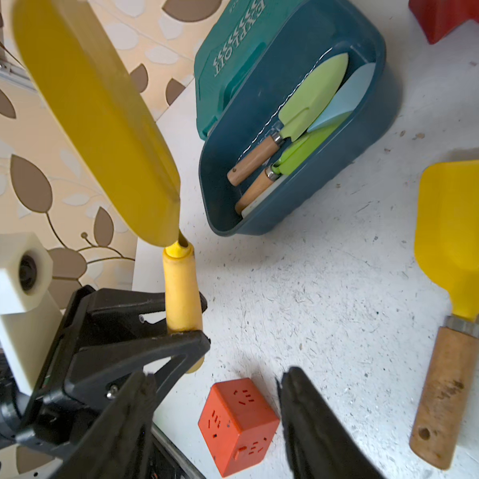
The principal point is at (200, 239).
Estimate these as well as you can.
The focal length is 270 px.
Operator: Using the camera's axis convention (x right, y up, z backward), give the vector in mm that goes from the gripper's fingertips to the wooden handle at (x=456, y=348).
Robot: (158, -18, -78)
